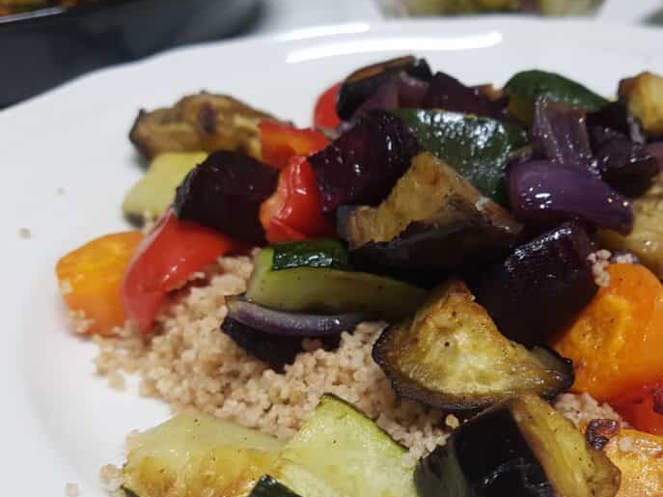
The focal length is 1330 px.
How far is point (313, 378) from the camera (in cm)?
30.2
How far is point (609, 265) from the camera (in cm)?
30.7
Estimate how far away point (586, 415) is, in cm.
29.0
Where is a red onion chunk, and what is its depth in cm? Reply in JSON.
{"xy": [290, 320], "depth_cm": 30.6}
